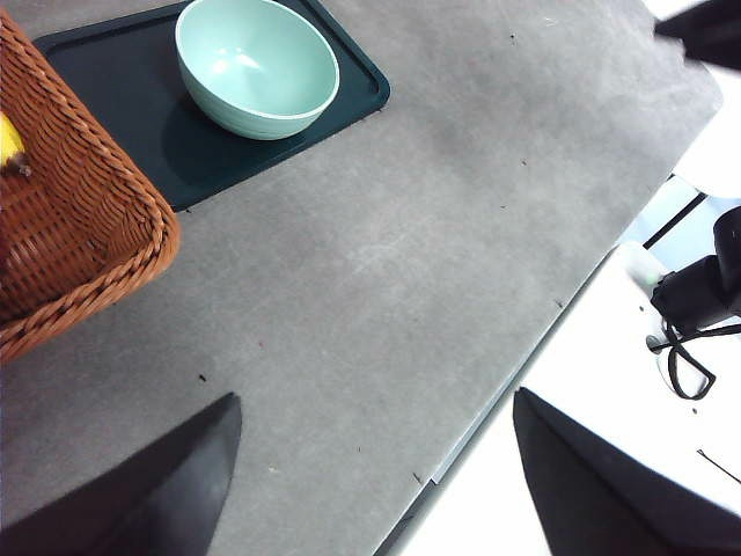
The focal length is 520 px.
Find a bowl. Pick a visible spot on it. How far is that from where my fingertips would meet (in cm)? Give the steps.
Where the fingertips would meet: pixel (383, 405), depth ≈ 12.3 cm
Bowl: pixel (256, 68), depth ≈ 45.2 cm
Forward = object depth - fingertip depth = 45.2 - 12.3 = 32.9 cm
Right of the fingertips ≈ -10.6 cm
Down from the fingertips ≈ -20.9 cm
Total distance = sqrt(forward^2 + right^2 + down^2) = sqrt(32.9^2 + (-10.6)^2 + (-20.9)^2) = 40.4 cm
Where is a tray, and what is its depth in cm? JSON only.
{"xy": [127, 68], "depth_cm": 40.5}
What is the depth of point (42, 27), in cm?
39.2
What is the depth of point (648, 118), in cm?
70.1
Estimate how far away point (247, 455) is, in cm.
32.5
